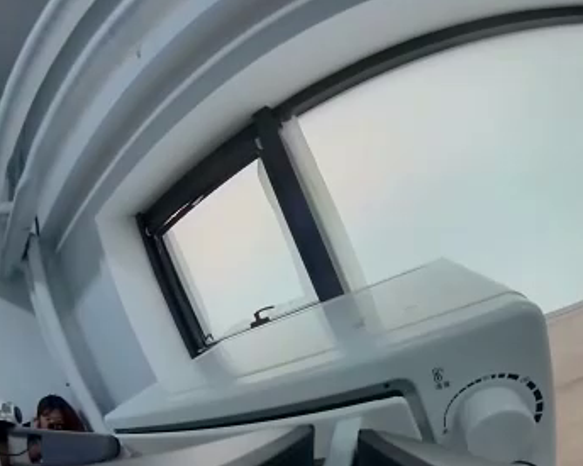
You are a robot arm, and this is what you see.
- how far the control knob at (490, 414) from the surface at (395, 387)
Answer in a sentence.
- From the control knob at (490, 414) to the surface at (395, 387) it is 4.9 cm.
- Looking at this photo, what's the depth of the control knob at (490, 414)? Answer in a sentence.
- Along the camera's viewing axis, the control knob at (490, 414) is 7.3 cm out.
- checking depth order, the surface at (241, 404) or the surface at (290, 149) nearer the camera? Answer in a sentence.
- Checking the surface at (241, 404) against the surface at (290, 149), the one with less depth is the surface at (241, 404).
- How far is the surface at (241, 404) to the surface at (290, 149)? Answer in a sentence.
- As the crow flies, the surface at (241, 404) to the surface at (290, 149) is 104.2 cm.
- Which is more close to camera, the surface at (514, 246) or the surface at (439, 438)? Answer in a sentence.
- Comparing how far the surface at (514, 246) and the surface at (439, 438) are from the camera, the nearer is the surface at (439, 438).
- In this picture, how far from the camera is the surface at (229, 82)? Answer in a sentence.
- In this image, the depth of the surface at (229, 82) is roughly 87.6 cm.
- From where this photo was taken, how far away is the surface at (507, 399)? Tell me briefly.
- The depth of the surface at (507, 399) is 7.3 cm.
